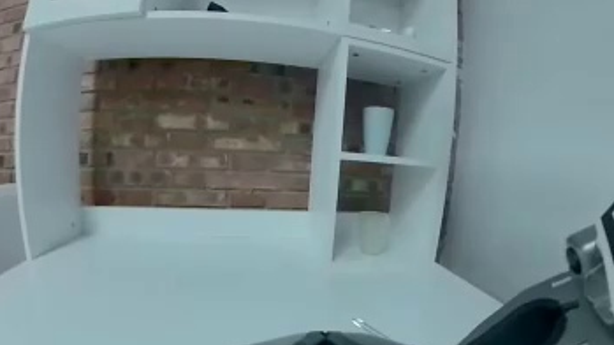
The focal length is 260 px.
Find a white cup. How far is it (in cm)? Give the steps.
Location: (379, 118)
Edges: (379, 106), (379, 154)
Apparent size = 154 - 106 = 48 px
True size ≈ 12.1 cm
Distance from the camera = focal length × true size / apparent size = 260 × 12.1 / 48 = 65.5 cm
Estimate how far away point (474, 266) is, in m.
0.929
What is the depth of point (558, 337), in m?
0.115
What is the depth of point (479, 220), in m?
0.912
